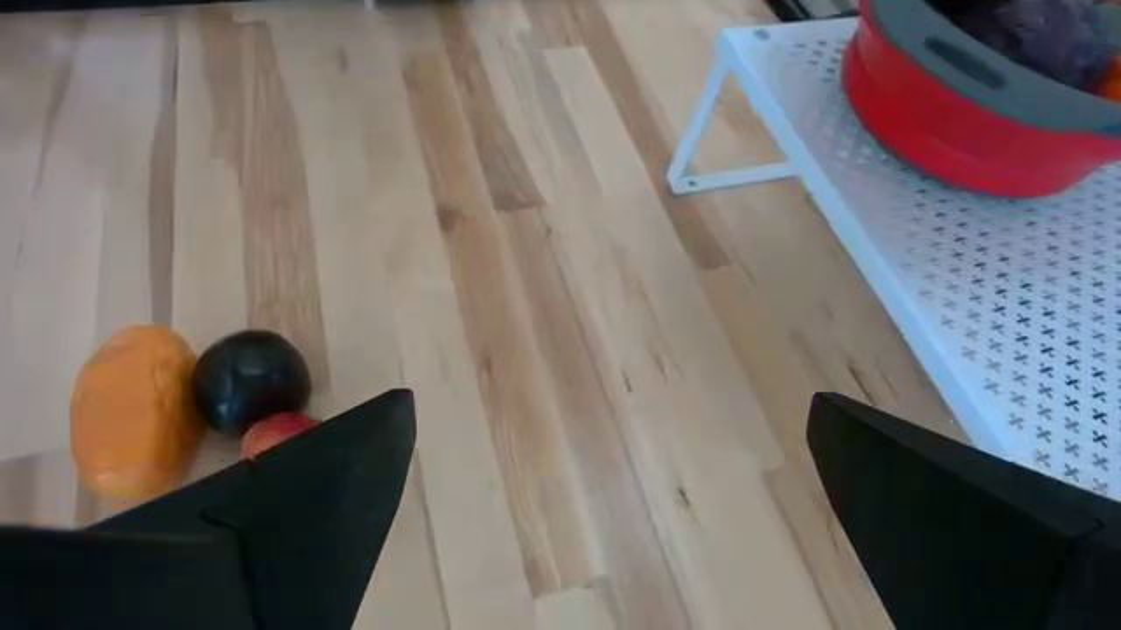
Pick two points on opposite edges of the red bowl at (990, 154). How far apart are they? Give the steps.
True size ≈ 12.6 cm
Edges: (845, 56), (1072, 184)
Size in the image = sqrt((1072 - 845)^2 + (184 - 56)^2) = 261 px
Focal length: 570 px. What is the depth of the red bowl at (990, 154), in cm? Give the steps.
Distance from the camera = focal length * true size / size in the image = 570 * 12.6 / 261 = 27.5 cm
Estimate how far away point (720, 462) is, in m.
0.355
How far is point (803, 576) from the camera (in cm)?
32.6
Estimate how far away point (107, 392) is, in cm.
28.2
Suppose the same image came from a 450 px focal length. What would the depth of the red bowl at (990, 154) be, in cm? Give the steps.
Distance from the camera = focal length * true size / size in the image = 450 * 12.6 / 261 = 21.7 cm
